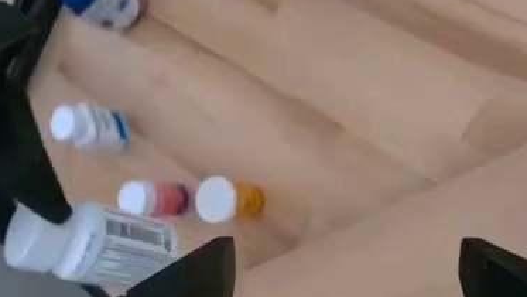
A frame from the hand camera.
hand lateral shift for the white bottle at (109, 248): 13.3 cm left
axial distance tip to the white bottle at (109, 248): 15.0 cm
